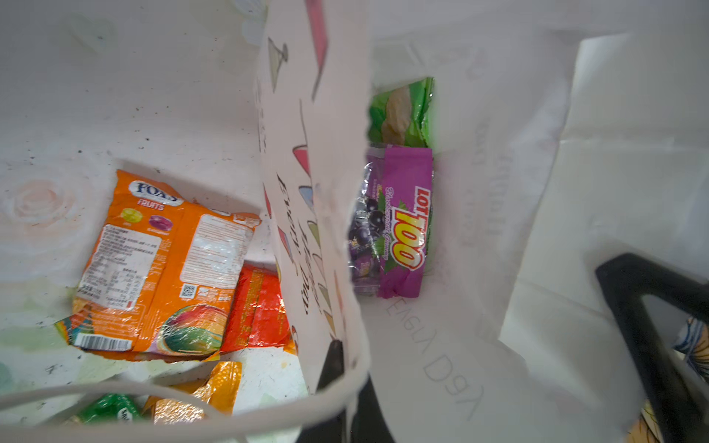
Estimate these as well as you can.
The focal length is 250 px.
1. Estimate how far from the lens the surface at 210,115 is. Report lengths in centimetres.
28.6 cm.
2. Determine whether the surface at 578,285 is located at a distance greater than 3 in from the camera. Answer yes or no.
Yes.
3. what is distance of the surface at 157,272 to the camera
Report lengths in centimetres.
22.1 cm.
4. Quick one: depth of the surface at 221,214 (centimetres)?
25.3 cm.
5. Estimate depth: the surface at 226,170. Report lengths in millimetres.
290 mm.
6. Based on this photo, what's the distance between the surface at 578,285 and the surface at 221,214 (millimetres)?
278 mm.
